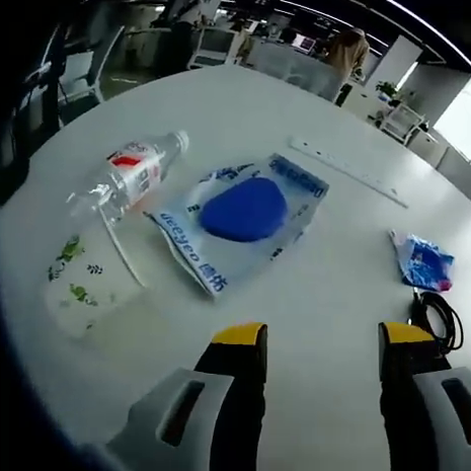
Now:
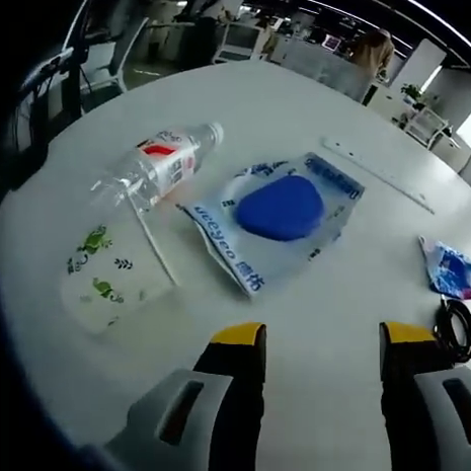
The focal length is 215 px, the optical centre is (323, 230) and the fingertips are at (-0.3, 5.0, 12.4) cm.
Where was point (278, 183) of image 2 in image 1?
[241, 186]
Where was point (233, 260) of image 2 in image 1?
[196, 263]
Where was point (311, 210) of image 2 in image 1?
[274, 210]
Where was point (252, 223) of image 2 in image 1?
[216, 226]
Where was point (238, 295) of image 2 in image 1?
[203, 296]
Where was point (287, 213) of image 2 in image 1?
[250, 214]
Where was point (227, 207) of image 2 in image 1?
[192, 212]
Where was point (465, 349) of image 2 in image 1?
[444, 341]
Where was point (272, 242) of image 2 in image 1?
[236, 244]
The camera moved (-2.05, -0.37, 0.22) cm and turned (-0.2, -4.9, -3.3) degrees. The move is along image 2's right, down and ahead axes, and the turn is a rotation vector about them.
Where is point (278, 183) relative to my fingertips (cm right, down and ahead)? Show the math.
Match in image 1: (241, 186)
Lens distortion: too large to triangulate
Depth by eye ≈ 24.3 cm
Right of the camera ≈ -5.3 cm
Down from the camera ≈ -5.4 cm
From the fingertips = (right, down, depth) - fingertips = (-5.3, -5.4, 24.3) - (-0.3, 5.0, 12.4) = (-5.0, -10.4, 11.9) cm
Between the fingers? no
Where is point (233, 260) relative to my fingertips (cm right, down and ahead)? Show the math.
Match in image 1: (196, 263)
Lens distortion: too large to triangulate
Depth by eye ≈ 15.9 cm
Right of the camera ≈ -7.2 cm
Down from the camera ≈ 2.4 cm
From the fingertips = (right, down, depth) - fingertips = (-7.2, 2.4, 15.9) - (-0.3, 5.0, 12.4) = (-6.9, -2.6, 3.5) cm
Between the fingers? no
